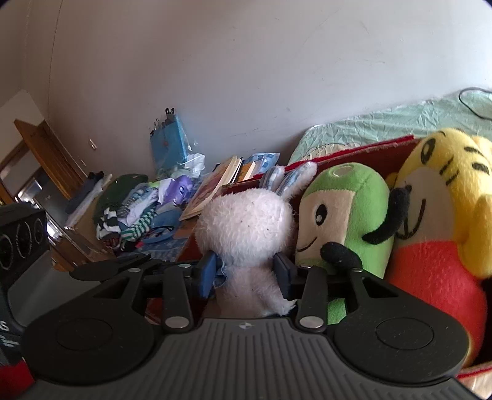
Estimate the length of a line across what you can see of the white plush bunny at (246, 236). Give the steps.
True span ≈ 6.3 cm
Edge pixels: (195, 228), (294, 244)
Span in the image = √((294 - 195)² + (244 - 228)²) = 100 px
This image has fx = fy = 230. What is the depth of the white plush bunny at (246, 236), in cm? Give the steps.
Distance = focal length × true span / span in the image = 230 × 6.3 / 100 = 14.5 cm
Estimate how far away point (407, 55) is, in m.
0.346
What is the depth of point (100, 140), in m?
1.271
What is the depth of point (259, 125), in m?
0.695
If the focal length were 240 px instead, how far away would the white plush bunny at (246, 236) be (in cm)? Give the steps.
Distance = focal length × true span / span in the image = 240 × 6.3 / 100 = 15.1 cm
